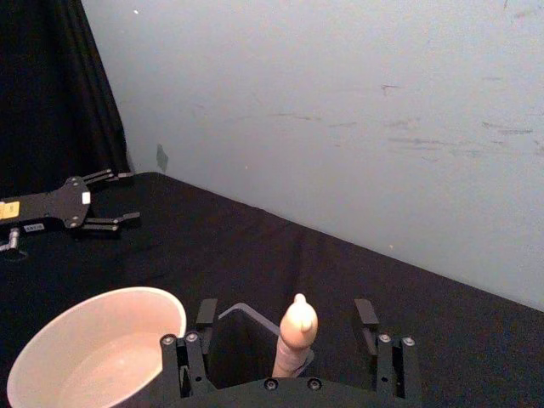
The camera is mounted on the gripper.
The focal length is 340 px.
- Estimate depth: point x=14, y=274.
- 0.517 m
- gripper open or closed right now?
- The near gripper is open, with its two fingers spread apart.
- What's the front-to-back distance from point x=291, y=350 to point x=223, y=202, relative to the camera?
- 0.512 m
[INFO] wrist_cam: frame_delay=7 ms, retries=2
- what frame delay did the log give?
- 7 ms
- Answer this for the image: the point at x=297, y=334 closer to the camera than point x=248, y=342?
- yes
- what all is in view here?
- A pale bowl, a pale bulbous object, a dark tray-like item with a grey rim, a black cloth, a grey wall, a dark curtain, another robot gripper at left and this camera's own gripper.
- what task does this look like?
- Possibly picking up the pale bulbous object
